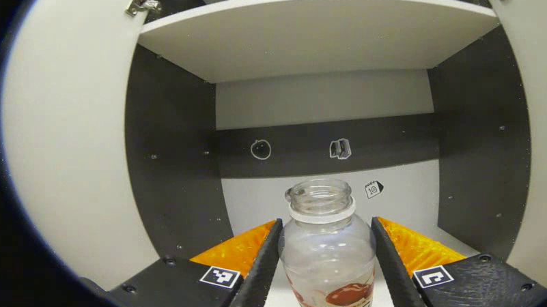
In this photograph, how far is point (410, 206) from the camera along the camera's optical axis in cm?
37.9

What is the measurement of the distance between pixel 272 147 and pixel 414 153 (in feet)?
0.937

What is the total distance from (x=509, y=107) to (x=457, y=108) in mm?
132

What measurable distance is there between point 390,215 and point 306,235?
36.1cm

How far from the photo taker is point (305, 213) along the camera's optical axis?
0.115 meters

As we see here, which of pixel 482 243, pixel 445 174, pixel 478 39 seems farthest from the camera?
pixel 445 174

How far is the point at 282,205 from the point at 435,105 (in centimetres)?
39.7

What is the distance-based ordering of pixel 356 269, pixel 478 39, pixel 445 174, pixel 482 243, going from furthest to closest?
1. pixel 445 174
2. pixel 482 243
3. pixel 478 39
4. pixel 356 269

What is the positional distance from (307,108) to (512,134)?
0.356 m

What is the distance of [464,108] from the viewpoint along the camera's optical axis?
0.255 metres

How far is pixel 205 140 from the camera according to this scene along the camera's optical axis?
406 millimetres

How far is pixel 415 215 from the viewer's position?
1.241ft

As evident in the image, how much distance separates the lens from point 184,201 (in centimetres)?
31.6

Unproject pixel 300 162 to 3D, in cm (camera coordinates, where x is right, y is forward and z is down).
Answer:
(5.0, 41.4, 2.0)

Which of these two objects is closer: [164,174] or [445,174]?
[164,174]

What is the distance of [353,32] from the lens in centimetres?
23.5

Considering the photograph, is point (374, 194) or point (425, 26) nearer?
point (425, 26)

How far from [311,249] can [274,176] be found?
1.038 ft

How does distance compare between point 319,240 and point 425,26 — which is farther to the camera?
point 425,26

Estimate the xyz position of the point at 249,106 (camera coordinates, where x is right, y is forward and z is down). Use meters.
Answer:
(-0.050, 0.428, -0.104)

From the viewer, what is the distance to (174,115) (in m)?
0.309

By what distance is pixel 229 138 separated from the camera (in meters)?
0.440

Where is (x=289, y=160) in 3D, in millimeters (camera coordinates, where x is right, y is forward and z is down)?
(30, 418, 16)
